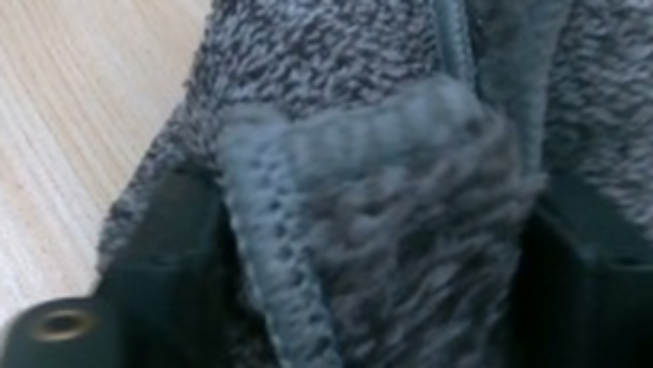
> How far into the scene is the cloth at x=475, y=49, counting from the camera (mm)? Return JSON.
{"estimate_mm": 92}
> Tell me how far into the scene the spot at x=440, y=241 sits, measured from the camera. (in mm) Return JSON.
{"estimate_mm": 82}
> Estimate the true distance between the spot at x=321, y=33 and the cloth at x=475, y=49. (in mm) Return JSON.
{"estimate_mm": 20}
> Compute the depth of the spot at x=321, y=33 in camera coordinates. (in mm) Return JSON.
{"estimate_mm": 91}
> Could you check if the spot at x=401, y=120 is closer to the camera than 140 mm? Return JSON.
{"estimate": true}
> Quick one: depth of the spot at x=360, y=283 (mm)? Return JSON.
{"estimate_mm": 80}
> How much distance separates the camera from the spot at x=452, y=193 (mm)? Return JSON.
{"estimate_mm": 81}
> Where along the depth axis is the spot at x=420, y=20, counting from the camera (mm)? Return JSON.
{"estimate_mm": 91}
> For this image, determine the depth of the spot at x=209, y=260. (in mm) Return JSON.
{"estimate_mm": 77}
